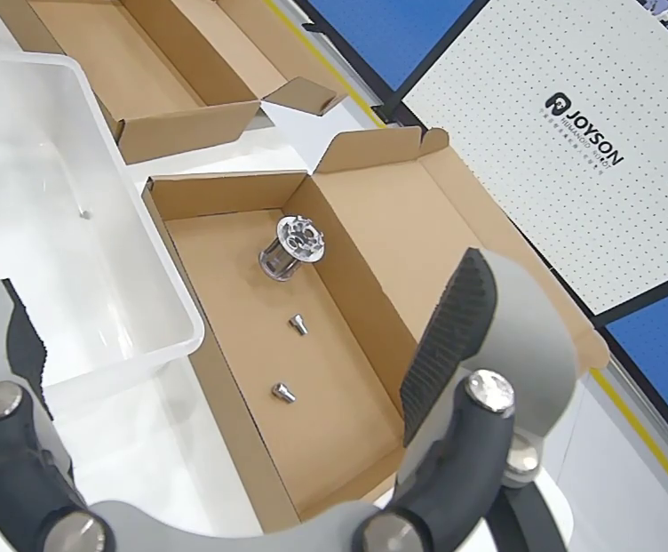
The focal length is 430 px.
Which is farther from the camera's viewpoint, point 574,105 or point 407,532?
point 574,105

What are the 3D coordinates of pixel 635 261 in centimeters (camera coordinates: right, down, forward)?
(121.5, -5.7, 193.6)

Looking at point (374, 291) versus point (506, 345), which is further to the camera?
point (374, 291)

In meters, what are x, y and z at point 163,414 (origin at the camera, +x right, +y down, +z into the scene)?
(-0.134, 0.110, 0.327)

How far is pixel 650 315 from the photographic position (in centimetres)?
197.5

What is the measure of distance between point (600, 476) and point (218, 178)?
1.858m

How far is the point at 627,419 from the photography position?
2.065 metres

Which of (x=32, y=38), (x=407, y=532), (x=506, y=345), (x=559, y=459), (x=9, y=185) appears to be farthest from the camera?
(x=559, y=459)

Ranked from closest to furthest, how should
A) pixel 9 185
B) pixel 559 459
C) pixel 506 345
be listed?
1. pixel 506 345
2. pixel 9 185
3. pixel 559 459

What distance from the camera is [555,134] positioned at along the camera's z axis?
190.7 centimetres

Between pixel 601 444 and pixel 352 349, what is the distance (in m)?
1.764

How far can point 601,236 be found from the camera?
196.1 cm

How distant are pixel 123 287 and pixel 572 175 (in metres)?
2.021

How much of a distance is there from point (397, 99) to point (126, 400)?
7.132 ft

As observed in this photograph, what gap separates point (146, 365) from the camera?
26.0cm

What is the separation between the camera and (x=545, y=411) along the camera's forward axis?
0.089 meters

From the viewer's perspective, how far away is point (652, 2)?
1596 millimetres

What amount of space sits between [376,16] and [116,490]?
237.0 cm

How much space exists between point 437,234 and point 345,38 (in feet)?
6.868

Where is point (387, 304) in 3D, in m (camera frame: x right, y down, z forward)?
(0.051, 0.031, 0.467)

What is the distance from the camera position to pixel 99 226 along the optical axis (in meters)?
0.356

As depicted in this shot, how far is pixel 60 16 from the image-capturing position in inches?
18.55
